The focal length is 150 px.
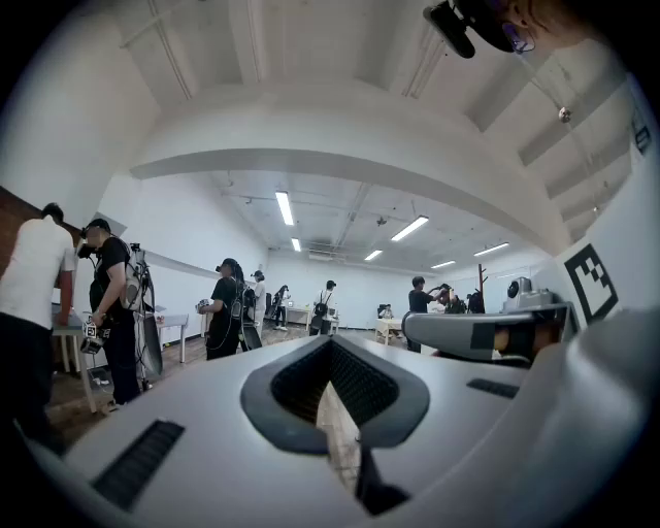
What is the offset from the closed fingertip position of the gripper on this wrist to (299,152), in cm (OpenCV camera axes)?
(-18.5, -70.0, 69.2)

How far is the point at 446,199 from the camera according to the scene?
3.273 feet

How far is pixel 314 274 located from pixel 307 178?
4.145 metres

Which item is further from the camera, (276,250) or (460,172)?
(276,250)

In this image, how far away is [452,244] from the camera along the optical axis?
15.115 ft

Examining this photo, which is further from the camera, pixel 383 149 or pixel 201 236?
pixel 201 236

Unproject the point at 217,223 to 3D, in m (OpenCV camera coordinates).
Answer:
(-2.437, -0.817, 2.891)

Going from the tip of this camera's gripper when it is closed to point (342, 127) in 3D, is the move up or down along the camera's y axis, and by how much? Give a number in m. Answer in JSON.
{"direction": "up", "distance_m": 0.936}

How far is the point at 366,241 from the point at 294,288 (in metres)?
3.379

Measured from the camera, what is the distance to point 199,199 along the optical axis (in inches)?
86.66

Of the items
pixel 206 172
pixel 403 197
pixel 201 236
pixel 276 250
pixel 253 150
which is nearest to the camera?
pixel 253 150

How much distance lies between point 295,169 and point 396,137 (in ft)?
2.399

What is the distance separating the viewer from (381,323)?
4.315m

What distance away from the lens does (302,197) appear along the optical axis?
3305 millimetres

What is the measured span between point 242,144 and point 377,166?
86.3cm

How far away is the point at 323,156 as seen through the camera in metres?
0.822

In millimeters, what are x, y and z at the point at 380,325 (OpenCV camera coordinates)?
(1513, 1938, 4328)

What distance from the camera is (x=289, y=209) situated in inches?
117.64

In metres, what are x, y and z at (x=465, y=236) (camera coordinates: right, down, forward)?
(4.257, -0.758, 3.911)

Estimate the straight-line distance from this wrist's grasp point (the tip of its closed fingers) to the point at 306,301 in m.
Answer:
6.275

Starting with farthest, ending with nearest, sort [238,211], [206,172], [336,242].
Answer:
[336,242] → [238,211] → [206,172]

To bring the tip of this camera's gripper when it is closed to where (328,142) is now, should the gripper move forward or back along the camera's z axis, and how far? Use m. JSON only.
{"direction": "forward", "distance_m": 0.696}

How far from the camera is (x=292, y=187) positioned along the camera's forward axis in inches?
116.56

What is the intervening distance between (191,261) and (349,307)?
5.333 metres

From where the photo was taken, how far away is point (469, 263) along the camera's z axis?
16.178 feet

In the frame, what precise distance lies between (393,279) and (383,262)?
2.933 ft
